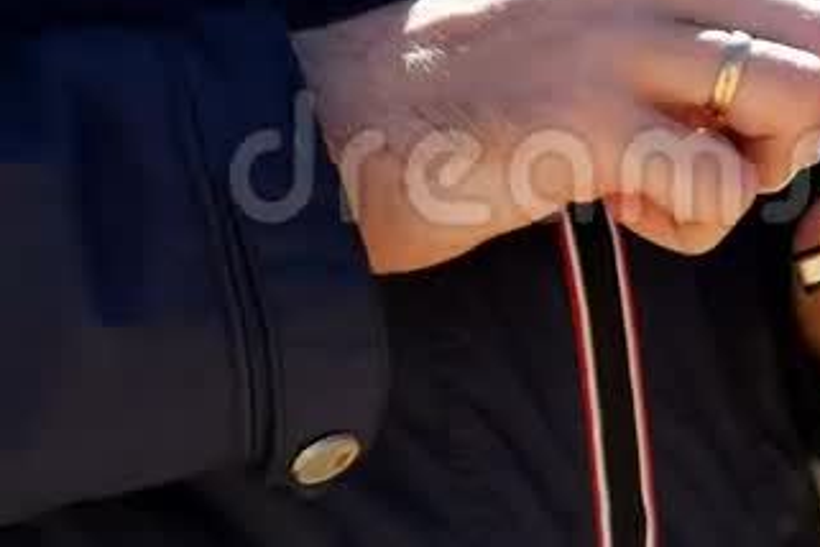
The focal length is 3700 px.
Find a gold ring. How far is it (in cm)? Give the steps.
Position in the image: (729, 72)
Edges: (716, 116), (742, 31)
Apparent span = sqrt((742 - 716)^2 + (116 - 31)^2) = 89 px
Real span: about 1.9 cm
Distance = focal length * real span / apparent span = 3700 * 1.9 / 89 = 79.0 cm
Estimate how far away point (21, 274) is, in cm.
75.5
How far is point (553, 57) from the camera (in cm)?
78.5
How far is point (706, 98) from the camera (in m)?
0.788
